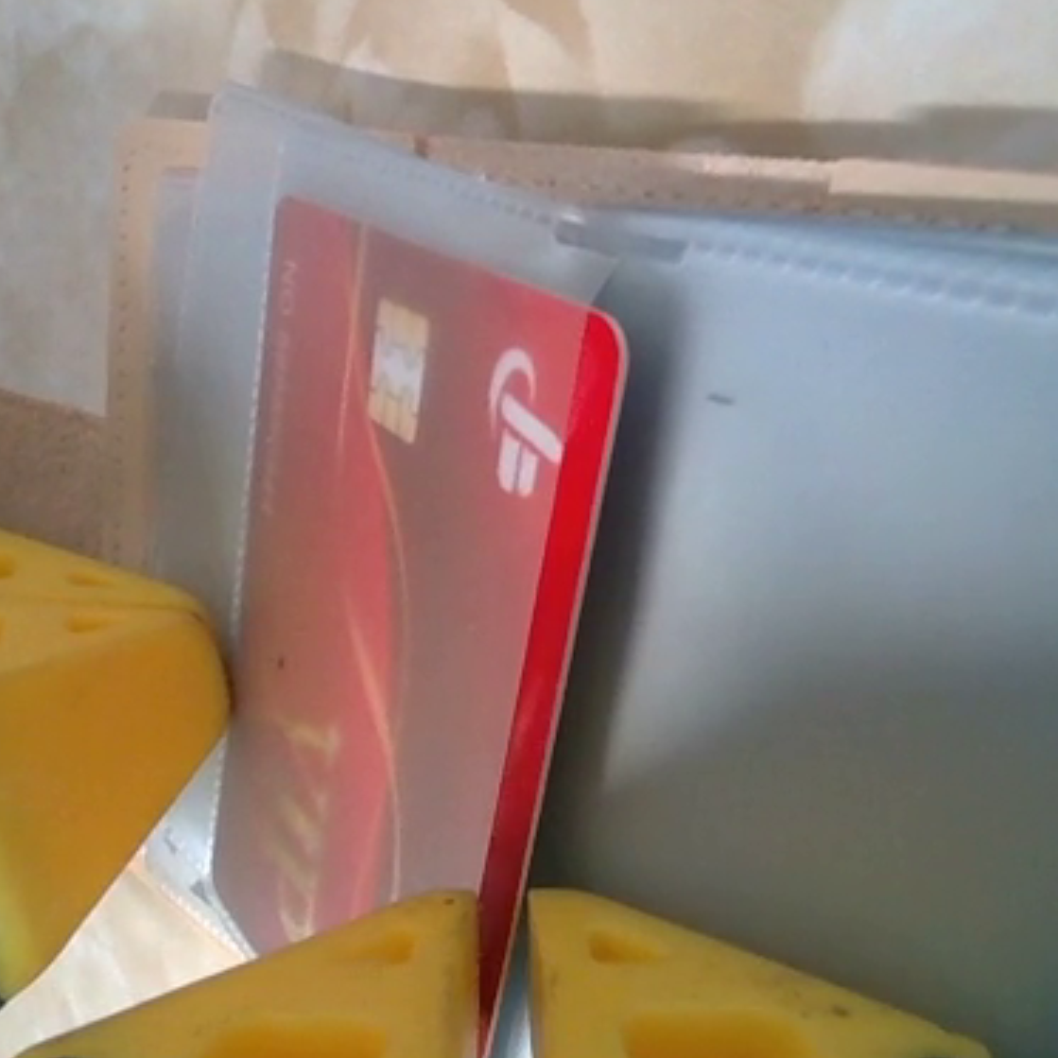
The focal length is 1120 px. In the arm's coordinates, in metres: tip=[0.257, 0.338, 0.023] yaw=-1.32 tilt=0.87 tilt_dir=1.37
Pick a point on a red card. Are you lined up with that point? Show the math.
Red card: at (438, 395)
Where the gripper would land if lowered straight down: (554, 922)
Offset right in the picture ~ -0.008 m
Offset up in the picture ~ 0.046 m
Picture right, in the arm's axes = (cos(yaw), sin(yaw)) = (cos(-1.32), sin(-1.32)) = (0.248, -0.969)
Picture up, in the arm's axes = (-sin(yaw), cos(yaw)) = (0.969, 0.248)
Move = offset right * picture right + offset up * picture up = -0.008 * (0.248, -0.969) + 0.046 * (0.969, 0.248) = (0.043, 0.019) m
New position = tip + move = (0.257, 0.338) + (0.043, 0.019) = (0.300, 0.357) m
Distance to move = sqrt(0.043**2 + 0.019**2) = 0.047 m
Lined up (within 0.02 m)? 0.047 >= 0.02, so no
